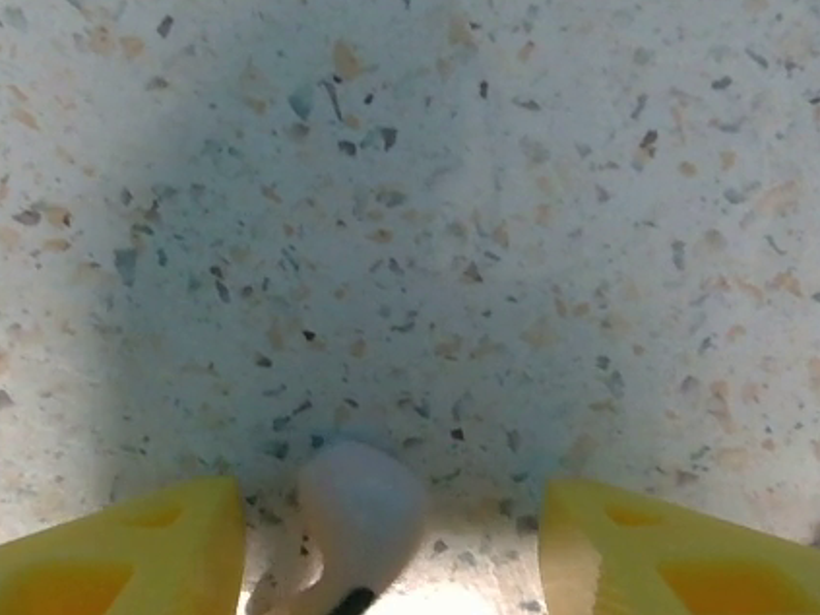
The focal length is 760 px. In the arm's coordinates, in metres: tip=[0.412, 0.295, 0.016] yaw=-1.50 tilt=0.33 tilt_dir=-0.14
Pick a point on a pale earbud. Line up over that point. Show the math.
Pale earbud: pixel (363, 503)
Spot straight below the gripper: (392, 516)
Error right in the picture ≈ -0.003 m
Error up in the picture ≈ 0.004 m
Picture right, in the arm's axes = (cos(yaw), sin(yaw)) = (cos(-1.50), sin(-1.50)) = (0.071, -0.997)
Picture up, in the arm's axes = (-sin(yaw), cos(yaw)) = (0.997, 0.071)
Move = error right · picture right + error up · picture up = -0.003 · (0.071, -0.997) + 0.004 · (0.997, 0.071) = (0.004, 0.003) m
Goal = tip + move = (0.412, 0.295) + (0.004, 0.003) = (0.416, 0.298) m
Length of the move = √(0.004² + 0.003²) = 0.005 m
Lined up before the move (within 0.02 m)? 0.005 < 0.02, so yes
